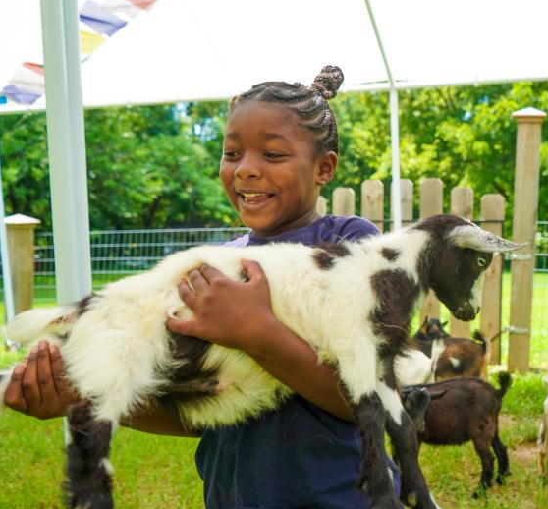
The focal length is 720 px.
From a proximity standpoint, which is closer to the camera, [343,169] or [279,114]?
[279,114]

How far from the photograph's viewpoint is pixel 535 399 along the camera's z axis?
273 inches

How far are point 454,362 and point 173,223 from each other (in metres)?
23.6

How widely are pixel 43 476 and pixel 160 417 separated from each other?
12.0 ft

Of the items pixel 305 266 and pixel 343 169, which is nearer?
pixel 305 266

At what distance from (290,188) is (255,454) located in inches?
31.4

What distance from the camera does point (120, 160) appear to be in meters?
24.8

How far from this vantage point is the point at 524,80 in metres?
6.45

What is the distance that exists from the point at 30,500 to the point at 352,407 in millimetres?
3815

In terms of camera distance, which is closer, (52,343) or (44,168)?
(52,343)

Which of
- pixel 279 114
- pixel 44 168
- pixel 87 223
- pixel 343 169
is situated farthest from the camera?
pixel 343 169

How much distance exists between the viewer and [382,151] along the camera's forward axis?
31441mm

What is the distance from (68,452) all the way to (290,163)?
104cm

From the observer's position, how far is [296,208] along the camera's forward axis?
2278 millimetres

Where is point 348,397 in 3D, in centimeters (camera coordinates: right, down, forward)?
(19, 37, 186)

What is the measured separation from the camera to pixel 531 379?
7441 millimetres

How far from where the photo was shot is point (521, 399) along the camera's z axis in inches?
274

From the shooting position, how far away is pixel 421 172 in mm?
26901

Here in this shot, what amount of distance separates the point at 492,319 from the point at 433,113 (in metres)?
23.0

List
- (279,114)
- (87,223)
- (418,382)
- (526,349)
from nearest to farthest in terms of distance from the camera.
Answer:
(279,114) → (87,223) → (418,382) → (526,349)

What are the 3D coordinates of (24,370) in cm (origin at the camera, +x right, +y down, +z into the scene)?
(-70, 32, 201)

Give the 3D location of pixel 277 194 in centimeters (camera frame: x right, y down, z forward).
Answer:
(1, -18, 219)

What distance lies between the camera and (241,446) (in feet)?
6.98
